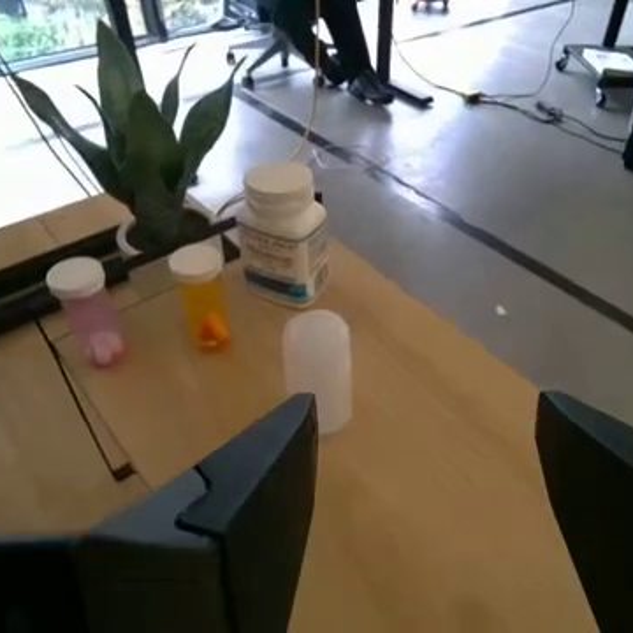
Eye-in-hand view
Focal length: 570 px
1. Which way across the photo must the pink vial be dragged so that it reaches the all-white bottle at (319,366)? Answer right or left.
Right.
2. Which way across the photo must the white labelled bottle at (283,236) be dragged so that it reaches the pink vial? Answer right or left.
Left.
3. In comparison with the pink vial, is the orange bottle at (203,301) positioned left or right in the photo?
Right.
4. To reach the white labelled bottle at (283,236) in this image, which way should the all-white bottle at (319,366) go vertically?
Up.
